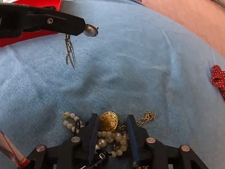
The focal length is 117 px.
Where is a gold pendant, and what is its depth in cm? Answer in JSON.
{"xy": [108, 120], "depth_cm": 11.9}
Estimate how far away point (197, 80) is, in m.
0.18
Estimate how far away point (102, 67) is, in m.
0.16
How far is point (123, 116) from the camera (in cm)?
12.9
